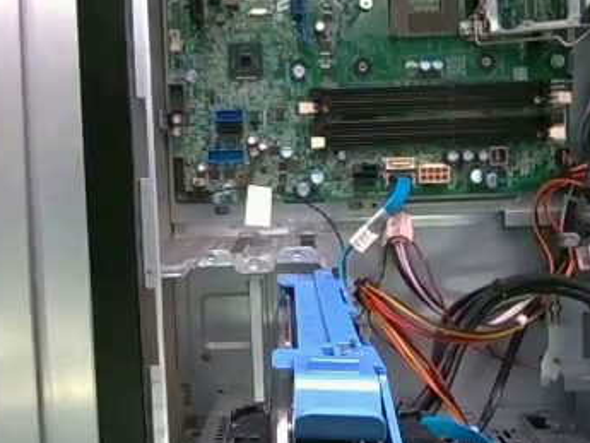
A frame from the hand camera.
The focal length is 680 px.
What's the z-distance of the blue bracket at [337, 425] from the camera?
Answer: approx. 13.2 centimeters
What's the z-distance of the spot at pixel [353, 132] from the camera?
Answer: approx. 40.8 centimeters
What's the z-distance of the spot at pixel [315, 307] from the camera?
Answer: approx. 21.5 centimeters
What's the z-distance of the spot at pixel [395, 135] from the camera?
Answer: approx. 40.8 centimeters
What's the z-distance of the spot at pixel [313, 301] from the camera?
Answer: approx. 22.2 centimeters
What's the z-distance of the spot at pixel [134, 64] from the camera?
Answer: approx. 26.1 centimeters
